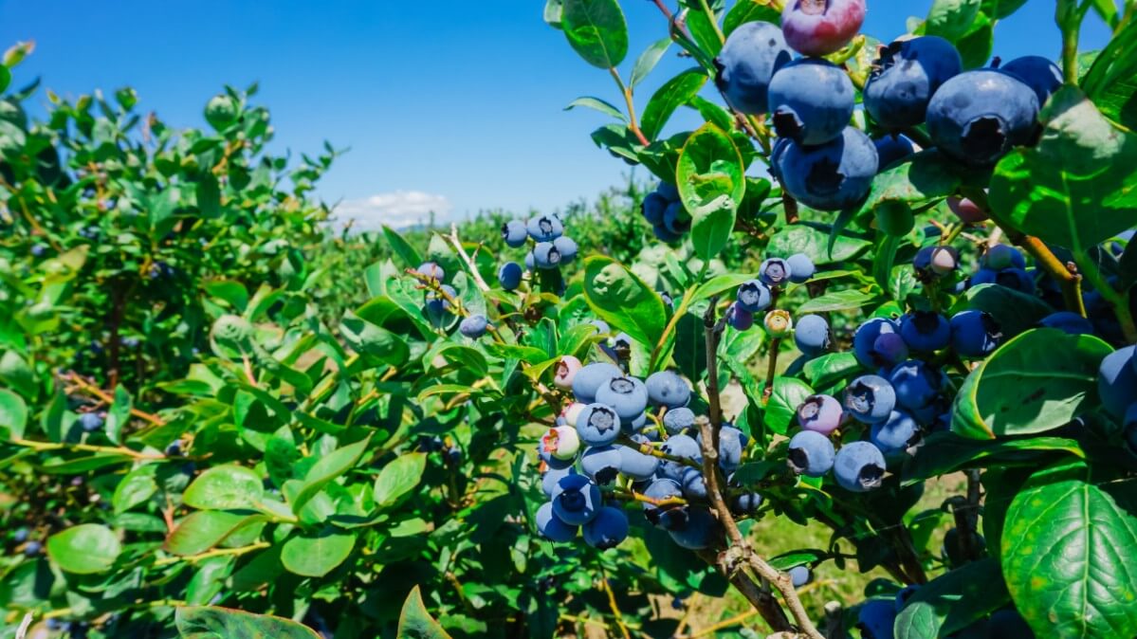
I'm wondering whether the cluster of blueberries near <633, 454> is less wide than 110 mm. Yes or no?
yes

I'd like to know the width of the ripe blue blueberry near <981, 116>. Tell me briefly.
Roughly 17 mm.

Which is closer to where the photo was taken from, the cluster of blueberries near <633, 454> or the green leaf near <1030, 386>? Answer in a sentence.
It looks like the green leaf is nearer.

